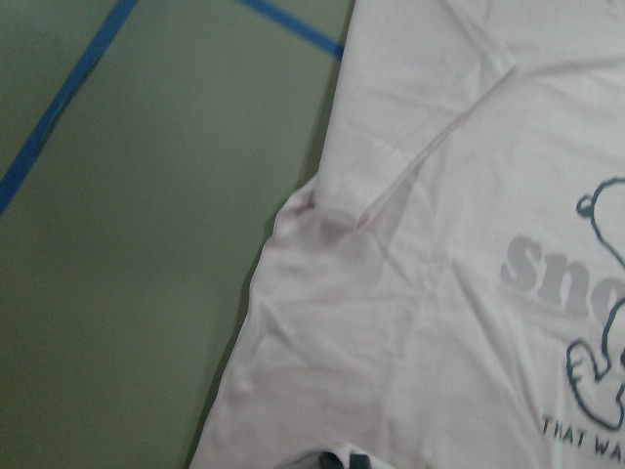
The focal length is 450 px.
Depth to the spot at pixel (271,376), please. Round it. Depth: 26 cm.
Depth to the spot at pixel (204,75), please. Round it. Depth: 28 cm.
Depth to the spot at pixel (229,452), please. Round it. Depth: 25 cm.
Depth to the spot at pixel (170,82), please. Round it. Depth: 27 cm.
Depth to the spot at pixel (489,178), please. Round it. Depth: 30 cm.
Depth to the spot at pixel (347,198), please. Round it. Depth: 28 cm.
